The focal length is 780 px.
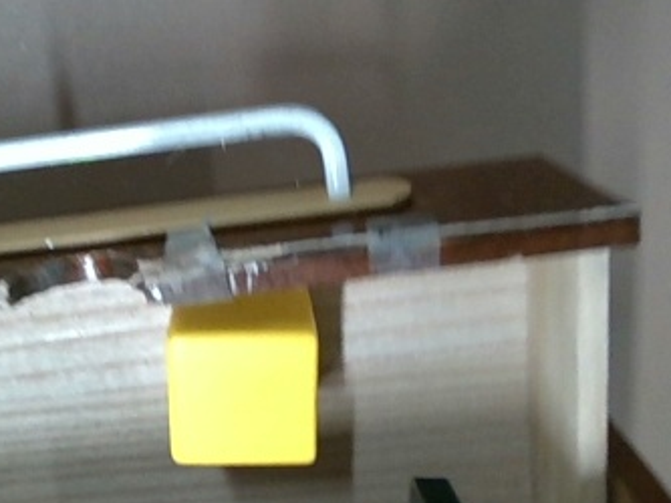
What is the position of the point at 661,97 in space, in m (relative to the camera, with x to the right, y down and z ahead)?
(0.166, -0.079, 0.417)

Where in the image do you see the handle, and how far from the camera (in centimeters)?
(93, 147), 24.1 centimeters

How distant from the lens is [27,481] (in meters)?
0.317

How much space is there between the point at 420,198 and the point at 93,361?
145 millimetres

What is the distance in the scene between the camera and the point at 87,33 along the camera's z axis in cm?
37.7

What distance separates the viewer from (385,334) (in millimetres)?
311

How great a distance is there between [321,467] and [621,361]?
22.2cm

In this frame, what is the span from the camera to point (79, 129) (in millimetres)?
394

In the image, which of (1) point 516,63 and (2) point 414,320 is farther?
(1) point 516,63

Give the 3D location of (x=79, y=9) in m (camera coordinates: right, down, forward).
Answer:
(-0.128, -0.122, 0.372)

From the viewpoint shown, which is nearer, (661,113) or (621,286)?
(661,113)

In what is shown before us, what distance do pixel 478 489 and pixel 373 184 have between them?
0.146 m

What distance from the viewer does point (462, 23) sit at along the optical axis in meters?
0.394

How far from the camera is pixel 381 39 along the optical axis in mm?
393

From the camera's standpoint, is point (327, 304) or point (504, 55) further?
point (504, 55)

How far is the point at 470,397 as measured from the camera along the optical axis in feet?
1.056

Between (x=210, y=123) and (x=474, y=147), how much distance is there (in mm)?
207

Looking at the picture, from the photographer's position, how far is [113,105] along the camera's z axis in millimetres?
391

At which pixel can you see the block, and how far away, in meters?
[244,375], 0.258 meters
